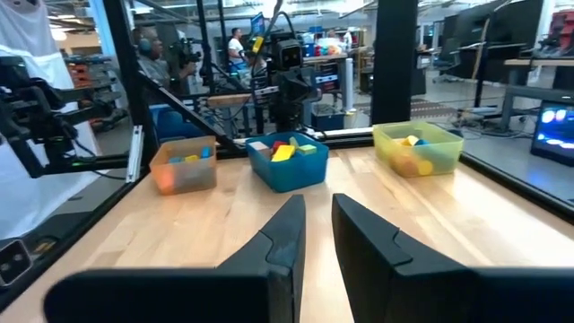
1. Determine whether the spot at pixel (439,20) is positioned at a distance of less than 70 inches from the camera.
no
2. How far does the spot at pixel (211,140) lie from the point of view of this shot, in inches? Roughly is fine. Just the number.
28
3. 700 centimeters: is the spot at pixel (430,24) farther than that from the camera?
no
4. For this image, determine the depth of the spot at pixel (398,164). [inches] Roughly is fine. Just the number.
23
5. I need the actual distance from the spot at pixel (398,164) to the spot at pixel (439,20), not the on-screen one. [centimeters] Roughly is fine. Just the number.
387
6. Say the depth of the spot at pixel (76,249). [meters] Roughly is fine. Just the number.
0.40
